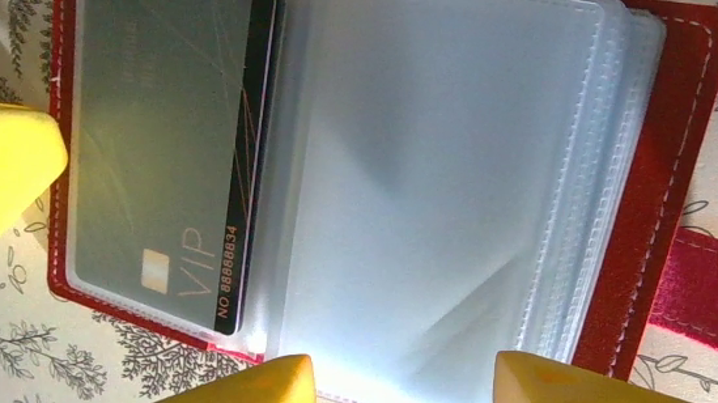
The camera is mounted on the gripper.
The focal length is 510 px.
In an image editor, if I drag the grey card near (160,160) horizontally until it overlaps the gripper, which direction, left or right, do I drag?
right
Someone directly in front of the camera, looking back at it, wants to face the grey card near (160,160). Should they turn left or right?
right
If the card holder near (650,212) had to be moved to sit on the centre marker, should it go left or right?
left
